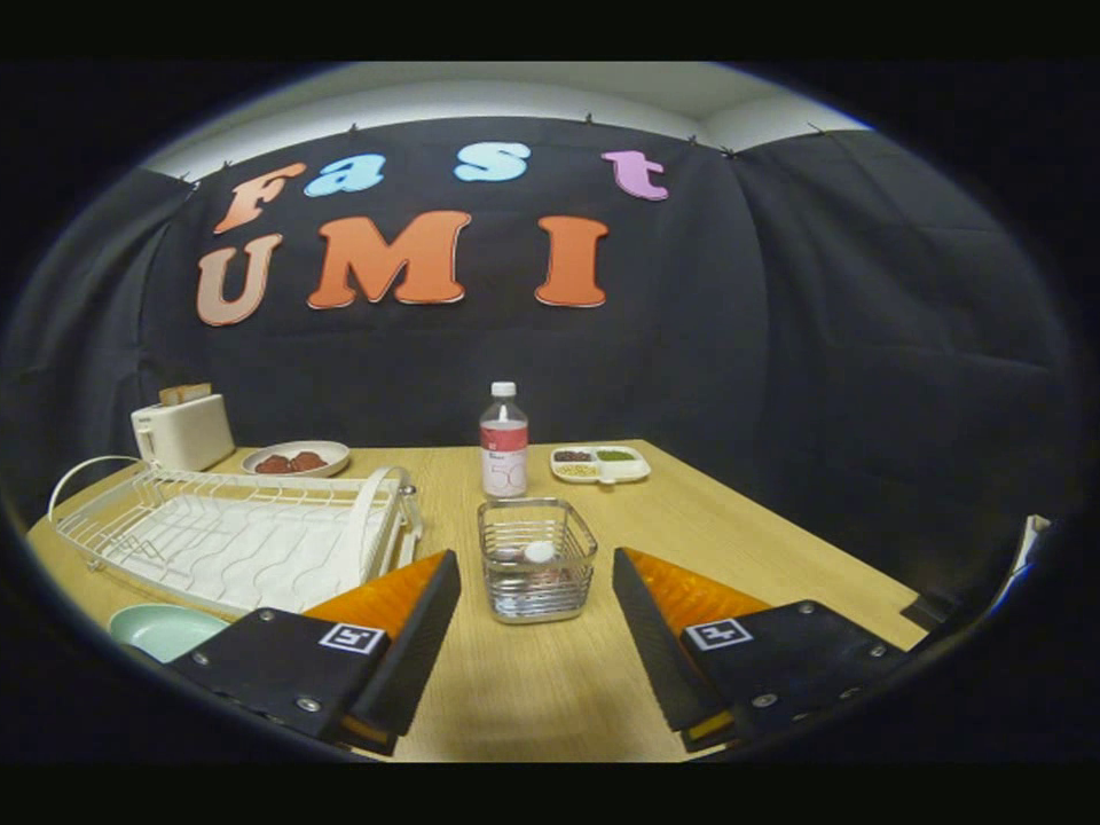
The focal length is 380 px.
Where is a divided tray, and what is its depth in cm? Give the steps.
Location: (599, 462)
Edge pixels: (550, 465), (649, 465)
Apparent size = 649 − 550 = 99 px
Actual size ≈ 16.2 cm
Depth = focal length × actual size ÷ apparent size = 380 × 16.2 ÷ 99 = 62.2 cm
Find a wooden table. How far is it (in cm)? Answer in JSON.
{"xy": [755, 550], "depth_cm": 32.7}
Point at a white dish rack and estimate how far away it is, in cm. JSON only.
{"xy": [234, 536], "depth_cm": 31.4}
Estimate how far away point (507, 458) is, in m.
0.462
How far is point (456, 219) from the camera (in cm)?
65.8
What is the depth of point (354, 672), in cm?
5.4
